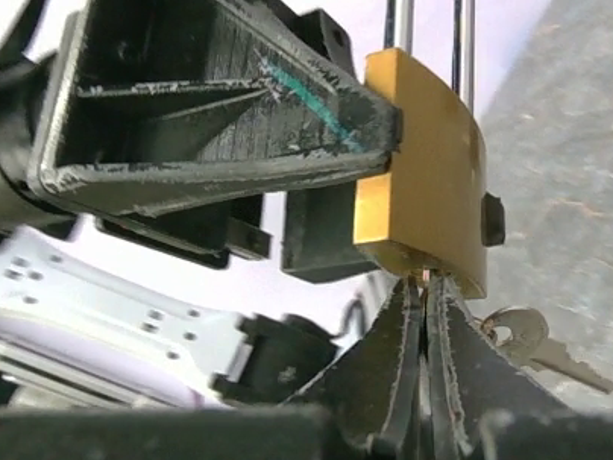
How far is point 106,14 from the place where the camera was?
0.573 feet

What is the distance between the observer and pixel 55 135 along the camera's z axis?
161 mm

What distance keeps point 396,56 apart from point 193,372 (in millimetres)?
411

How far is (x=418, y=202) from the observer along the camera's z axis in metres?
0.137

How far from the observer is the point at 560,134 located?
51.8cm

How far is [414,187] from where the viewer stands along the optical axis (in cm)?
13.7

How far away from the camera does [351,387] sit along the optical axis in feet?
0.277

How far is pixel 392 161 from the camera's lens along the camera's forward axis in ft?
0.437

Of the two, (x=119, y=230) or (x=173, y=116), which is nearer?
(x=173, y=116)

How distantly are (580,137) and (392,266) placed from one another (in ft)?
1.314

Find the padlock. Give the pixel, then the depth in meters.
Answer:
(422, 173), 0.140 meters

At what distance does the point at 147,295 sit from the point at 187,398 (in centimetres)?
41.1

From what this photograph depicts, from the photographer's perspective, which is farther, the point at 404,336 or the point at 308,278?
the point at 308,278

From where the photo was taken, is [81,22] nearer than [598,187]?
Yes

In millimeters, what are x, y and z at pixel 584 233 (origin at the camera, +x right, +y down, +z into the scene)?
(187, 2, 417)

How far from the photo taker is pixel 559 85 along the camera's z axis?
56.8 cm

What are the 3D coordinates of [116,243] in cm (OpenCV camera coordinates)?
(-22.1, 1.6, 84.0)

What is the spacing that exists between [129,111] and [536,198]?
0.411 metres
